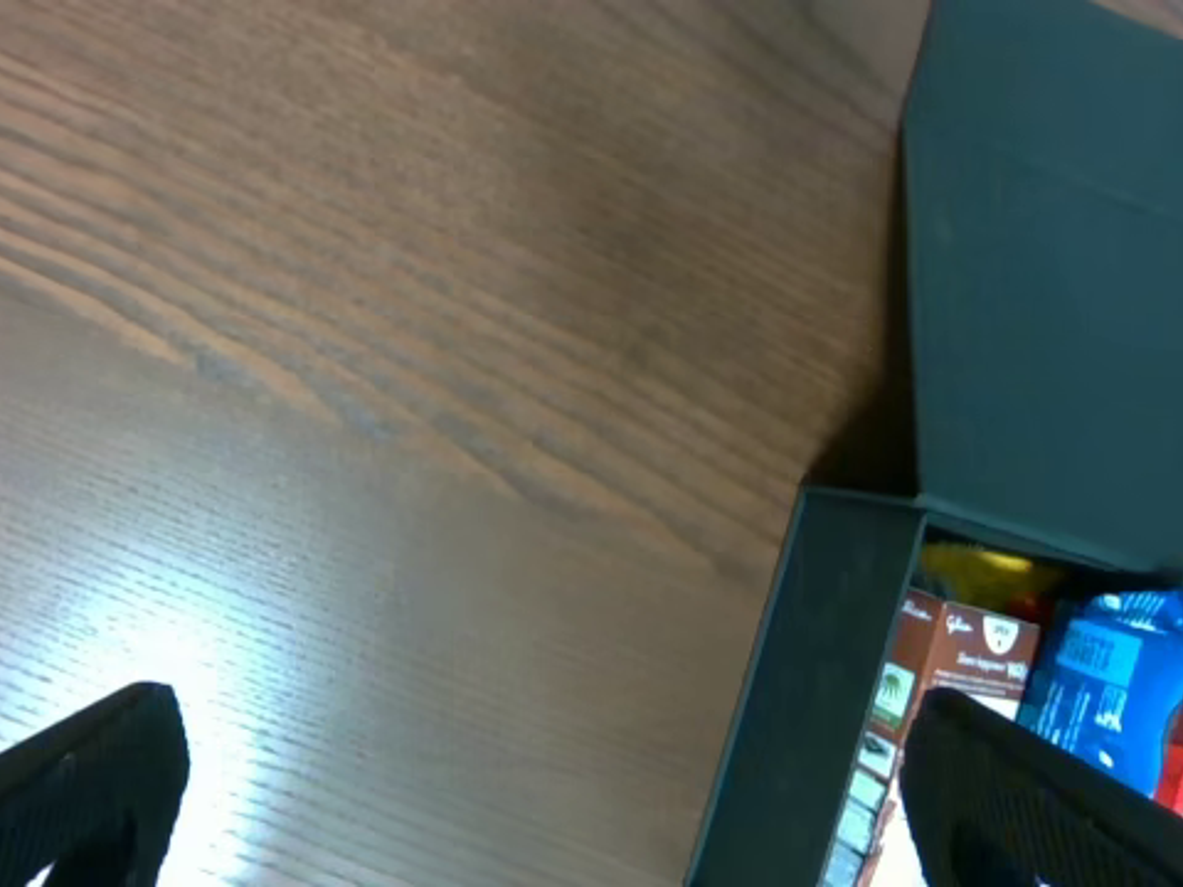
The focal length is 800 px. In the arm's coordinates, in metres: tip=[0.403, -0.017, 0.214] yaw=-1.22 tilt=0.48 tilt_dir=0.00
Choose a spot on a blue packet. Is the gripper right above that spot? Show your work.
Blue packet: at (1115, 673)
Going straight down, the gripper lands at: (436, 524)
Gap right in the image ≈ 0.223 m
Gap up in the image ≈ -0.043 m
Image right, in the arm's axes = (cos(yaw), sin(yaw)) = (cos(-1.22), sin(-1.22)) = (0.344, -0.939)
Image up, in the arm's axes = (-sin(yaw), cos(yaw)) = (0.939, 0.344)
Move = gap right · image right + gap up · image up = 0.223 · (0.344, -0.939) + (-0.043) · (0.939, 0.344) = (0.036, -0.224) m
Target = tip + move = (0.403, -0.017) + (0.036, -0.224) = (0.439, -0.241) m
Length of the move = √(0.036² + (-0.224)²) = 0.227 m
Lined up (within 0.02 m)? 0.227 ≥ 0.02, so no
